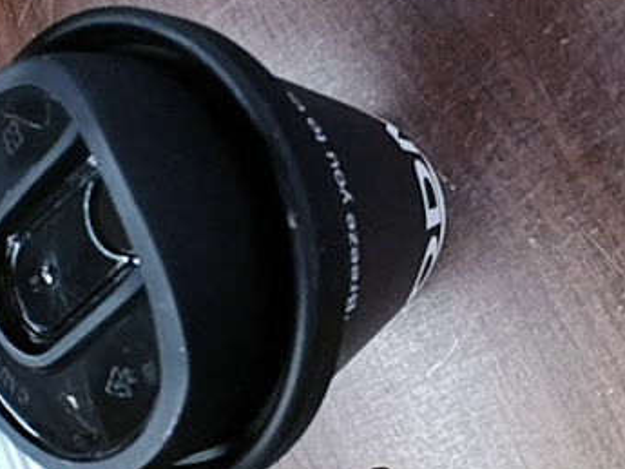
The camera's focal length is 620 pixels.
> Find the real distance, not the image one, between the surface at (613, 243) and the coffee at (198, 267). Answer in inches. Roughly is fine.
Around 5 inches.
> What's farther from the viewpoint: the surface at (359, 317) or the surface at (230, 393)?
I'd go with the surface at (359, 317).
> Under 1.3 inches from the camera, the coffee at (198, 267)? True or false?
False
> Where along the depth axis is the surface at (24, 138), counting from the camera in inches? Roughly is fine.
4 inches from the camera.
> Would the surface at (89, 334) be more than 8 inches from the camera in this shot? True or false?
False
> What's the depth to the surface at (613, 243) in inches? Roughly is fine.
The depth is 6 inches.
